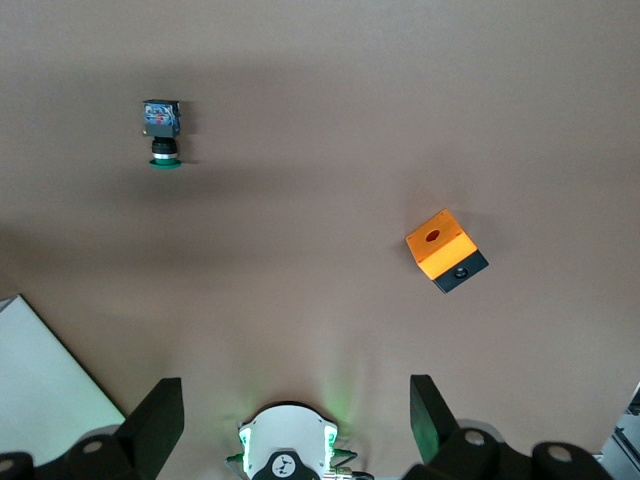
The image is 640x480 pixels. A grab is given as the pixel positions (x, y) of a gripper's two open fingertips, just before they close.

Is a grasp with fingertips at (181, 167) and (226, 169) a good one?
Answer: No

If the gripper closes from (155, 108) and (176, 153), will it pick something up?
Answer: No

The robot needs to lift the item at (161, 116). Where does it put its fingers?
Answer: [[142, 129], [189, 133]]

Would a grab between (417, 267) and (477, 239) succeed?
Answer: Yes

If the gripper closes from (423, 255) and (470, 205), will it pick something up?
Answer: No

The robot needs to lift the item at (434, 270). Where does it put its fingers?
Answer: [[420, 272], [475, 234]]

